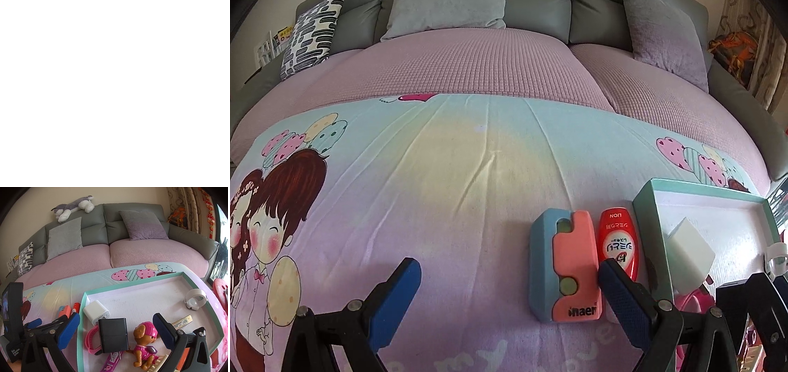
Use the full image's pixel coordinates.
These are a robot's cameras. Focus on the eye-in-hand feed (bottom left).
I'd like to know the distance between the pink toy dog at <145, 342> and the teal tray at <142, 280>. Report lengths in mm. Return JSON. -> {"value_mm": 144}
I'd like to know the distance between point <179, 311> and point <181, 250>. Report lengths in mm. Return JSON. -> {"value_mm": 529}
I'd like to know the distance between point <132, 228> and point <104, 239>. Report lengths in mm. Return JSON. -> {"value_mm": 312}
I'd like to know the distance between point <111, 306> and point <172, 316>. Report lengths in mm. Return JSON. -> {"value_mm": 140}
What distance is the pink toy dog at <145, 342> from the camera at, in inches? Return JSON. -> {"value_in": 4.2}
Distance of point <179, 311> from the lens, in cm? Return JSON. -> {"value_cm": 15.4}
